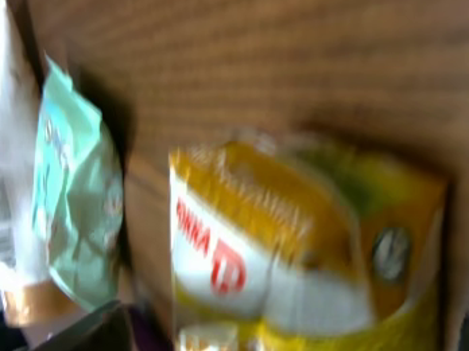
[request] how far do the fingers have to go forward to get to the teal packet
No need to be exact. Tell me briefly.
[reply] Approx. 108 millimetres.
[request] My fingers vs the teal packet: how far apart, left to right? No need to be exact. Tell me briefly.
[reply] Approximately 99 millimetres to the left.
